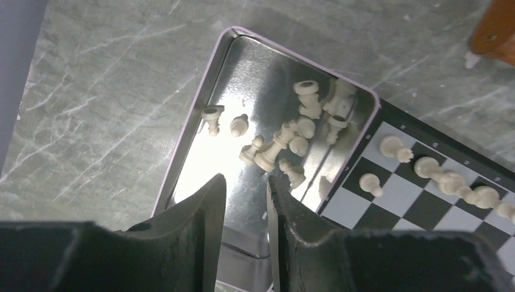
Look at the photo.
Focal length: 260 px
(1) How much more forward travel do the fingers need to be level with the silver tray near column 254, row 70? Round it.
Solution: approx. 10 centimeters
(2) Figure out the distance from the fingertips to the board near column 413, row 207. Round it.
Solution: approx. 17 centimeters
